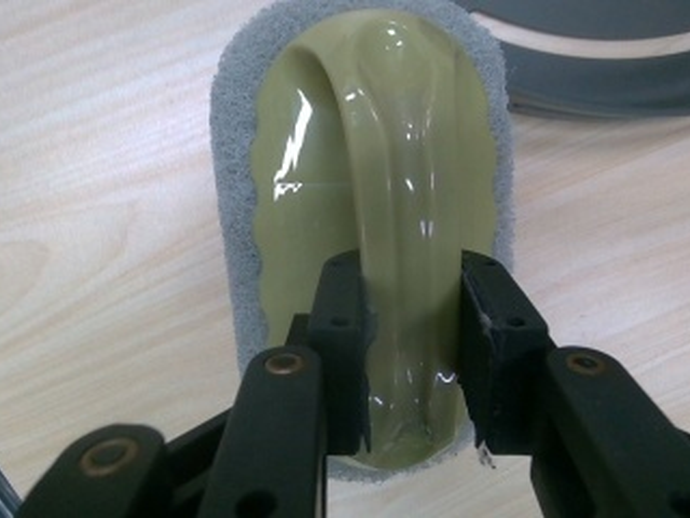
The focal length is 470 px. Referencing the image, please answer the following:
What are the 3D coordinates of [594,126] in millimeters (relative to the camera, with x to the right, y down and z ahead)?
(113, -60, 207)

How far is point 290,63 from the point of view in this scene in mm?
97

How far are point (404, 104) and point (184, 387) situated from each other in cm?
18.5

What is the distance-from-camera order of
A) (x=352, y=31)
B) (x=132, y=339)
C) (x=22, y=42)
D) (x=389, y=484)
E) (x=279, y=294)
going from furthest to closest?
(x=389, y=484)
(x=132, y=339)
(x=22, y=42)
(x=279, y=294)
(x=352, y=31)

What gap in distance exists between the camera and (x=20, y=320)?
0.213m

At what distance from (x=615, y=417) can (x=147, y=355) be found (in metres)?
0.206

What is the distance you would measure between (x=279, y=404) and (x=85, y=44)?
0.188 m

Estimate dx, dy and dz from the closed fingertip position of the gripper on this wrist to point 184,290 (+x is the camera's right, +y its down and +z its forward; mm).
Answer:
(-87, 7, 101)

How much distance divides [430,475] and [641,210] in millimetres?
170

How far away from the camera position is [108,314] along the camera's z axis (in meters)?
0.215

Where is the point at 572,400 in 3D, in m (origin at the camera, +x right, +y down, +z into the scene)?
(0.031, 0.019, 0.062)

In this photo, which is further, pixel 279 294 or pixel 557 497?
pixel 279 294

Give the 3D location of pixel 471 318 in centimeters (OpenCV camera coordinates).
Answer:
(2.4, 1.1, 8.7)

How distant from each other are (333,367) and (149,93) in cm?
16.4

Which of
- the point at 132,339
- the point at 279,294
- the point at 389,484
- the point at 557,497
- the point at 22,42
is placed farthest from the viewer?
the point at 389,484

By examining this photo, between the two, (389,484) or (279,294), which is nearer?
(279,294)

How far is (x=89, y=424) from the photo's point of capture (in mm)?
227

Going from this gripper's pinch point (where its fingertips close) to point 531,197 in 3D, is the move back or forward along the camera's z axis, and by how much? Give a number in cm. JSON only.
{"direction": "forward", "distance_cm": 10.0}

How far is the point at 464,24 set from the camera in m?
0.123

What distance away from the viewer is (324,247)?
0.109 metres

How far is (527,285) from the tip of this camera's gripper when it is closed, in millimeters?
133

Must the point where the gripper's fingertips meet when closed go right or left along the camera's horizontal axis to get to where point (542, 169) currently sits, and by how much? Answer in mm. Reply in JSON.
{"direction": "right", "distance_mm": 76}

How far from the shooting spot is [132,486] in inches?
2.07

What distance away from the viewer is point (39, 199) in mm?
201

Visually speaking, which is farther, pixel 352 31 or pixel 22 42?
pixel 22 42

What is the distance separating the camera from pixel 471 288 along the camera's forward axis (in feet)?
0.293
